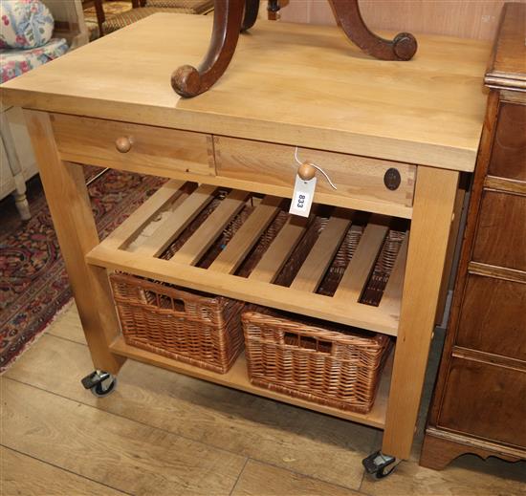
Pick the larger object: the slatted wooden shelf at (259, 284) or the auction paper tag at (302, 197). the slatted wooden shelf
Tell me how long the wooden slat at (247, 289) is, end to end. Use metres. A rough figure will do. roughly 0.7 m
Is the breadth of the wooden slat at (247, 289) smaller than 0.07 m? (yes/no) yes
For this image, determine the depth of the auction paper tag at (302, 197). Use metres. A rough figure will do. roughly 2.0 m
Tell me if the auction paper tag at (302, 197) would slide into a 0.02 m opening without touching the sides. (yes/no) no
